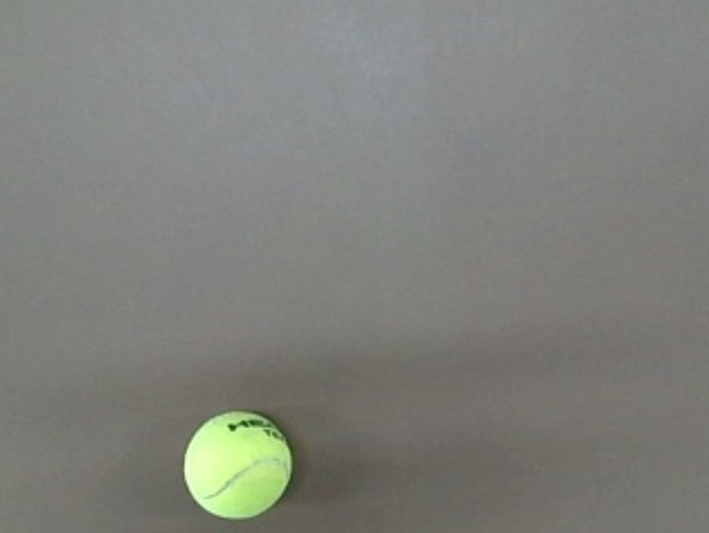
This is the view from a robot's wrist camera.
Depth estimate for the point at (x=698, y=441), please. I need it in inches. 23.2 inches
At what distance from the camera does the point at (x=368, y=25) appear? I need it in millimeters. 553 millimeters
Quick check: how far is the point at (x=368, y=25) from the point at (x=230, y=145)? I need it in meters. 0.116 meters
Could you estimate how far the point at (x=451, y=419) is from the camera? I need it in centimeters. 58.6 centimeters
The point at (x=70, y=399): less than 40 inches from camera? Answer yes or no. yes
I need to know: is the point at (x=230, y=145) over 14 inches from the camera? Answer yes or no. yes
